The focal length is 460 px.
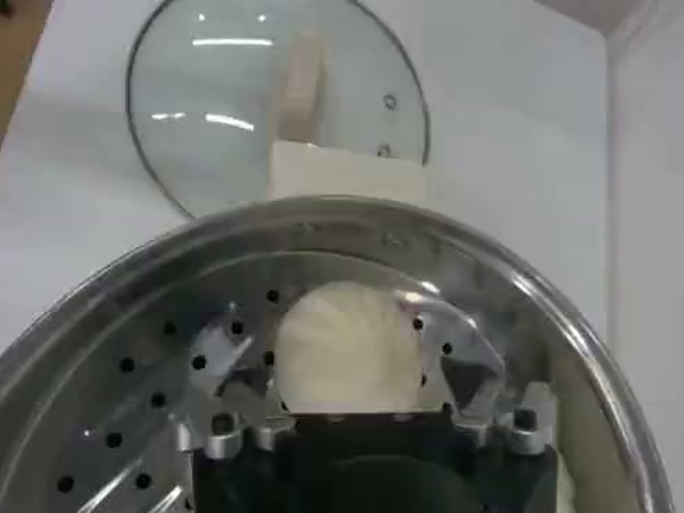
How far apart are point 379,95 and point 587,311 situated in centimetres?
30.8

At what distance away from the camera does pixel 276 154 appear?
0.210 metres

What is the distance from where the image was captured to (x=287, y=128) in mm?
394

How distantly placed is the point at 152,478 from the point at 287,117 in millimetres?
289

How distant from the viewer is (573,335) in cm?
21.5

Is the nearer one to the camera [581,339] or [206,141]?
[581,339]

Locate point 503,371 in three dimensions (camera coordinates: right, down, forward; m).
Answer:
(0.090, 0.064, 0.257)

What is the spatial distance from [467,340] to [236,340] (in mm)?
126

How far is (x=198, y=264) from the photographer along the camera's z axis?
0.732ft

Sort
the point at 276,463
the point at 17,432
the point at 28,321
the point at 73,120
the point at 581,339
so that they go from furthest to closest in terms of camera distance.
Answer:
1. the point at 73,120
2. the point at 28,321
3. the point at 581,339
4. the point at 17,432
5. the point at 276,463

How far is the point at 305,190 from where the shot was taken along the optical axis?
20.6 centimetres

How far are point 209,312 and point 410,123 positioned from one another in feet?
1.031

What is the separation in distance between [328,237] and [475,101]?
0.345m

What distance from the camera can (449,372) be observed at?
255 millimetres

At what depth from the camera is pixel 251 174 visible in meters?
0.408

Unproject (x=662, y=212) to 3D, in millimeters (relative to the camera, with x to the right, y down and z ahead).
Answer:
(326, -45, 469)

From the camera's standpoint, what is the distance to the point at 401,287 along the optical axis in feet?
0.835

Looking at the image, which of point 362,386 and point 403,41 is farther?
point 403,41

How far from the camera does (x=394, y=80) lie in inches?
18.75

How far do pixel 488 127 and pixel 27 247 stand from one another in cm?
44.7

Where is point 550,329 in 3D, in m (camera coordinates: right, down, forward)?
(0.101, 0.035, 0.222)

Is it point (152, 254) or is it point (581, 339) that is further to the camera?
point (581, 339)

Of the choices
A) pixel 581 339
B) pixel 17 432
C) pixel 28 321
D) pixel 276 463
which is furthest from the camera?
pixel 28 321
